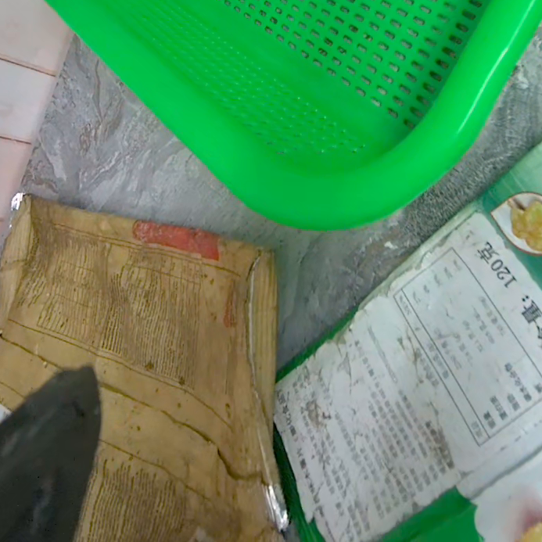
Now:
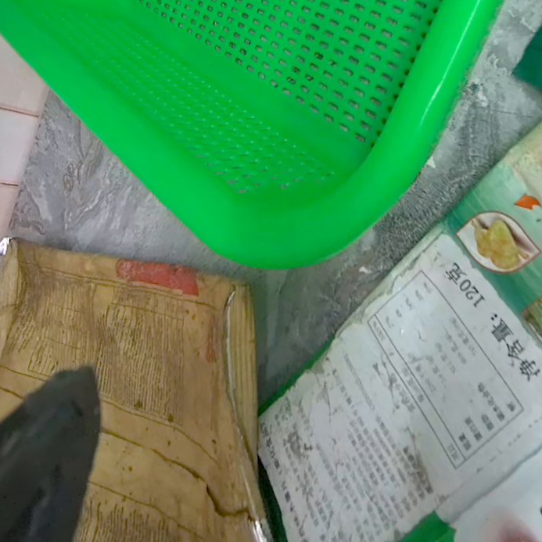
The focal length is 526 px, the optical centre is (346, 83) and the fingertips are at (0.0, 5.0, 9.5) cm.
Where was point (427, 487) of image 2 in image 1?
[448, 462]
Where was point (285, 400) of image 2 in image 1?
[304, 369]
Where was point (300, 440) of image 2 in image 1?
[319, 409]
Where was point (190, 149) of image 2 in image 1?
[227, 109]
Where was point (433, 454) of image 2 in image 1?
[456, 430]
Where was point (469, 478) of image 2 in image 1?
[493, 455]
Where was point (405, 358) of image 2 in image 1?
[431, 334]
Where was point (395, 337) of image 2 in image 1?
[421, 312]
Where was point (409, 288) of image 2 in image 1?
[438, 265]
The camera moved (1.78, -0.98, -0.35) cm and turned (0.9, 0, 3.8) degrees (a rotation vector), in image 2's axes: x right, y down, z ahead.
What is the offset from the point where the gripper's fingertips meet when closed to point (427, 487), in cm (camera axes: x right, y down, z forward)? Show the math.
Match in image 1: (448, 462)
Lens distortion: small
Without the rotation = (448, 462) rotated by (-0.9, 0, -3.8) degrees = (475, 467)
Parallax in x = 475 - 427 = 48 px
Pixels from centre = 475 - 346 = 129 px
Depth = (focal length * move right - pixels from centre * move ahead) / parallax = (526 * 1.78 - 129 * (-0.35)) / 48 = (936.28 - (-45.15)) / 48 = 981.43 / 48 = 20.4 cm
Right of the camera ~ 3.1 cm
Down from the camera ~ 14.7 cm
From the fingertips = (right, down, depth) - fingertips = (3.1, 14.7, 20.4) - (0.0, 5.0, 9.5) = (3.1, 9.7, 10.9) cm
Would the fingertips close on that exact spot? no
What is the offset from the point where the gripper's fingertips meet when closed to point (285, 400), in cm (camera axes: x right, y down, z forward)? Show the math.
Match in image 1: (304, 369)
Lens distortion: small
Without the rotation = (304, 369) rotated by (-0.9, 0, -3.8) degrees = (323, 382)
Parallax in x = 323 - 285 = 38 px
Pixels from centre = 323 - 346 = -23 px
Depth = (focal length * move right - pixels from centre * move ahead) / parallax = (526 * 1.78 - (-23) * (-0.35)) / 38 = (936.28 - 8.05) / 38 = 928.23 / 38 = 24.4 cm
Right of the camera ~ -2.8 cm
Down from the camera ~ 13.8 cm
From the fingertips = (right, down, depth) - fingertips = (-2.8, 13.8, 24.4) - (0.0, 5.0, 9.5) = (-2.8, 8.8, 14.9) cm
Would the fingertips close on that exact spot? no
